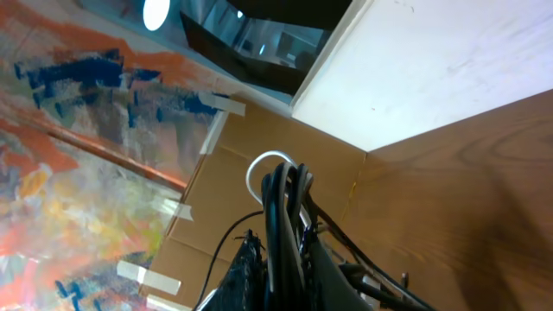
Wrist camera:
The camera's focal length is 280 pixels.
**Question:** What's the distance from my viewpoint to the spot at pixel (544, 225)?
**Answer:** 40.6cm.

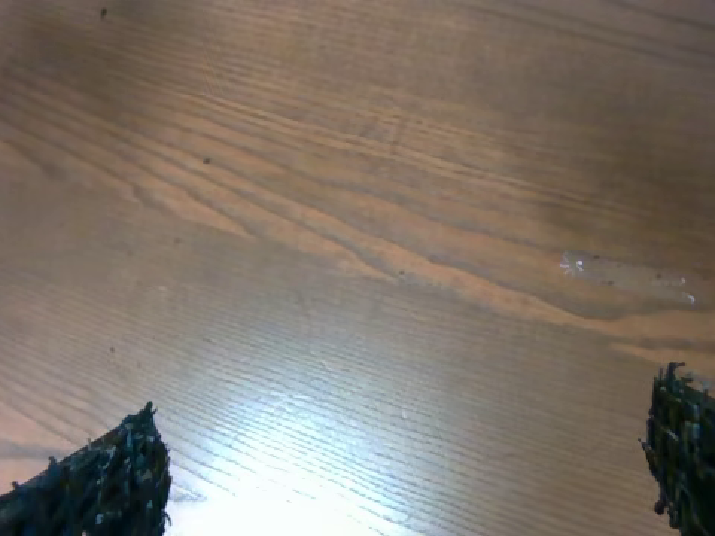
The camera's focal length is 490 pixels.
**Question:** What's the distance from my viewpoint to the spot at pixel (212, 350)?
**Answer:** 34.3cm.

